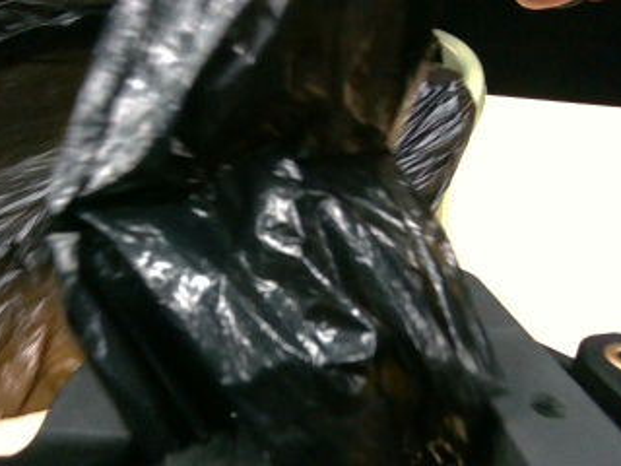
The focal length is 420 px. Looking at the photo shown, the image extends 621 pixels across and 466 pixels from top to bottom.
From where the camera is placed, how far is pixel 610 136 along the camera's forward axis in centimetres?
44.2

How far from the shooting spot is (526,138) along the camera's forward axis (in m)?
0.474

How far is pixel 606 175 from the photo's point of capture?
15.81 inches

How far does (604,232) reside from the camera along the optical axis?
35.2 centimetres

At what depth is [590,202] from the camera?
1.246 ft
